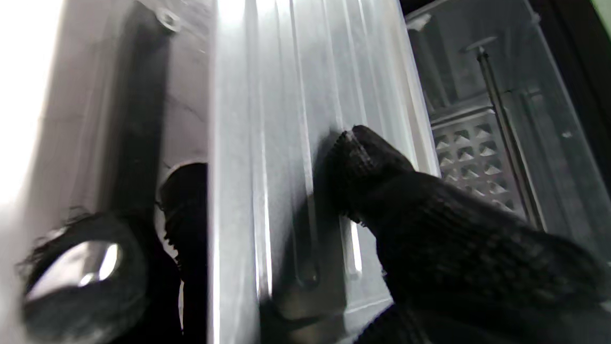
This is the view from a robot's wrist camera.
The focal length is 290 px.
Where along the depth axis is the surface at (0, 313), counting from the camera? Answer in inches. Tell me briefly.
Roughly 3.3 inches from the viewpoint.
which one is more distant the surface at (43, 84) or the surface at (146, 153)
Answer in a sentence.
That's the surface at (146, 153).
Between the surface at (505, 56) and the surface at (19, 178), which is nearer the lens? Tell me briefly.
Should be the surface at (19, 178).
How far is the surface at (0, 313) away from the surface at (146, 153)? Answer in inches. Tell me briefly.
Roughly 3.1 inches.
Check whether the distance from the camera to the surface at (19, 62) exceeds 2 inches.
Yes.
